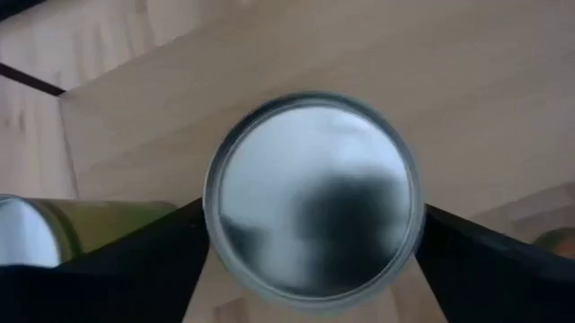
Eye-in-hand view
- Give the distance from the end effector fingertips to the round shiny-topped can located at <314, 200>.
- 20 millimeters
